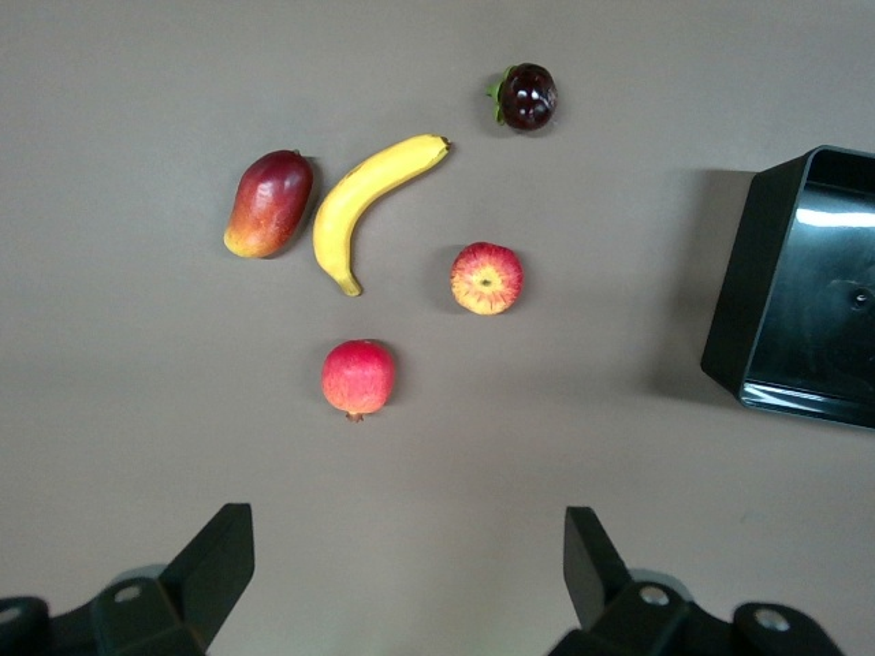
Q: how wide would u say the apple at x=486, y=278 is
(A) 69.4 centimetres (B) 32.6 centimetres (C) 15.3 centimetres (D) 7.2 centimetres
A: D
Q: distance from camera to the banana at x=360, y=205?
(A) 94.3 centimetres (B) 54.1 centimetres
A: B
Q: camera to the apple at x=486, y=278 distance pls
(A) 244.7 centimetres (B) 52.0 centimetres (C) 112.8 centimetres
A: B
